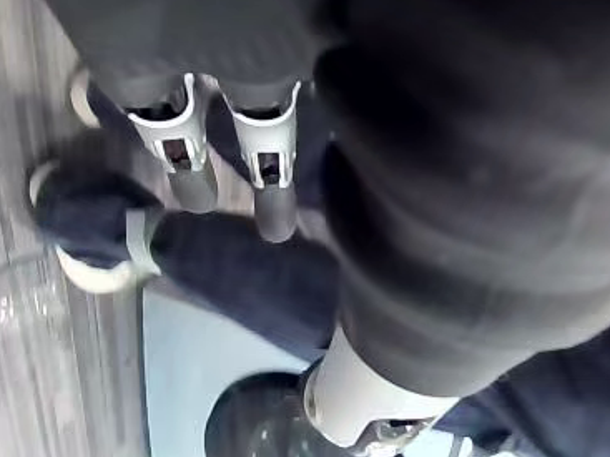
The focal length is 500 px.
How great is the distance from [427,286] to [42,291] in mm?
738

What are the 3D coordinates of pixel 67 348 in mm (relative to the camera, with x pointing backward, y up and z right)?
(-789, -187, -364)

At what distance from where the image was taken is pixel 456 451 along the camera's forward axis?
2.312 feet

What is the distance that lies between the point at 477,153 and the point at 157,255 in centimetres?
56.1

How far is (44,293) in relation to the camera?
735 millimetres

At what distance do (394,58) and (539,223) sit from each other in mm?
42

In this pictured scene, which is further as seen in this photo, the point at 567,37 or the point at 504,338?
the point at 504,338

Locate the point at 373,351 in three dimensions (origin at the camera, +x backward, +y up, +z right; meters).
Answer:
(-0.161, -0.041, 0.022)

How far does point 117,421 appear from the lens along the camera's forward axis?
2.977 ft

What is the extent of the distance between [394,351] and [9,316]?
2.285 ft

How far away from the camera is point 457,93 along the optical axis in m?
0.076

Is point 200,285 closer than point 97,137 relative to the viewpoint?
Yes

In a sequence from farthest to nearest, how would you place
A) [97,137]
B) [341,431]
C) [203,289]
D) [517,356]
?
[97,137] → [203,289] → [341,431] → [517,356]

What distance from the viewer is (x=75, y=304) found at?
0.786 metres

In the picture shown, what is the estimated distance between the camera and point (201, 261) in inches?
22.40

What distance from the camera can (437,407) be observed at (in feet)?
0.640

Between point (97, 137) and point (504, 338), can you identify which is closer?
point (504, 338)

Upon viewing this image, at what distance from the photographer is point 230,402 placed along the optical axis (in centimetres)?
90.6

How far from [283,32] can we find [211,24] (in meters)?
0.012

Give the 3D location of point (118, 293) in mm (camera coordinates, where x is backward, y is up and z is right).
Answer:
(-854, -111, -307)

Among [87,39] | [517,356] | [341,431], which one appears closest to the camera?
[87,39]

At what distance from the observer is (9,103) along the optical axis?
65.9 centimetres
